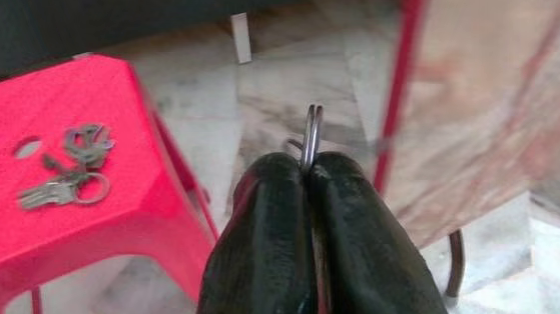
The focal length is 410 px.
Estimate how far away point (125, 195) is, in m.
0.409
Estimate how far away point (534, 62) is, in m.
0.341
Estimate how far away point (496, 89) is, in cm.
34.1
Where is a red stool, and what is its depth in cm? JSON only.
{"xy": [14, 249], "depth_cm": 37.5}
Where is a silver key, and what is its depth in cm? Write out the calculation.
Location: (56, 191)
Edges: (19, 198), (75, 189)
Span in the image = √((75 - 19)² + (198 - 189)²) = 57 px
Physical span ≈ 5.6 cm
Depth = focal length · physical span / span in the image = 410 · 5.6 / 57 = 40.3 cm
